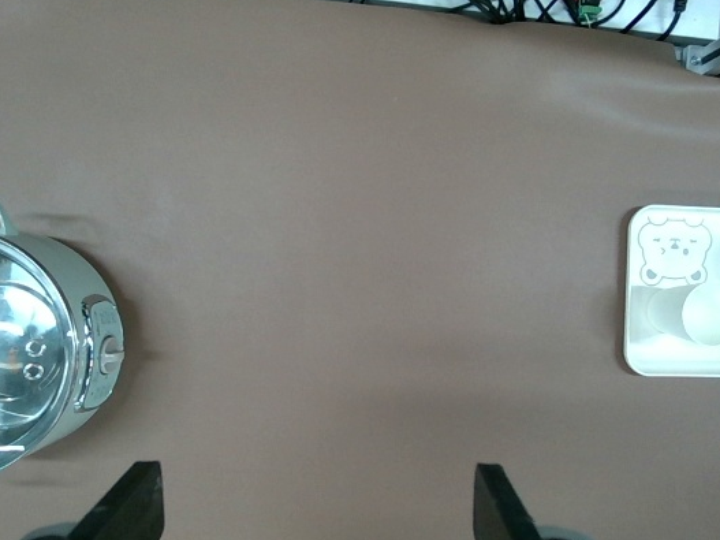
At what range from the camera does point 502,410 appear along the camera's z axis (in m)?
0.67

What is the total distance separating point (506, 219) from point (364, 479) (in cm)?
37.3

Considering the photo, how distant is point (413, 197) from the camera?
2.194ft

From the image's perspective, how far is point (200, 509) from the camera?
24.91 inches

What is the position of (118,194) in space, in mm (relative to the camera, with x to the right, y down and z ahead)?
(-292, -90, 636)

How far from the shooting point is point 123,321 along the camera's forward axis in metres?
0.63

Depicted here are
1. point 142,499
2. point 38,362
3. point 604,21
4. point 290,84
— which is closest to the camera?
point 142,499

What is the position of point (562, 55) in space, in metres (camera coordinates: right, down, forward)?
(0.260, -0.275, 0.692)

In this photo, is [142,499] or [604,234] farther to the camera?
[604,234]

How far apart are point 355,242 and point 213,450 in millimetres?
310

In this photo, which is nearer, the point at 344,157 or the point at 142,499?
the point at 142,499

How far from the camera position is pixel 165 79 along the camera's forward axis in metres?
0.65

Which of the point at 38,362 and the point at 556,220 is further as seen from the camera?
the point at 556,220

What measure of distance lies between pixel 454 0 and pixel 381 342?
0.45m

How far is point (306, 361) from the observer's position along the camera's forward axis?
0.65m

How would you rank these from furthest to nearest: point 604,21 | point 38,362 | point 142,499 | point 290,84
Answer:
point 604,21, point 290,84, point 38,362, point 142,499

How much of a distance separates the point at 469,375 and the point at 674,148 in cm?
40.2

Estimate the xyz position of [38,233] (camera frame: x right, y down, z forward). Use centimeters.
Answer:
(-38.5, -4.4, 62.6)

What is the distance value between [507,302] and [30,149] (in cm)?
61.2

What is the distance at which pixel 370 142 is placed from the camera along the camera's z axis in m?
0.67

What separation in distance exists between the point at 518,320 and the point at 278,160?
363 millimetres

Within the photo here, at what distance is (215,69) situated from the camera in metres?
0.65

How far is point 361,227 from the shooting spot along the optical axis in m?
0.66
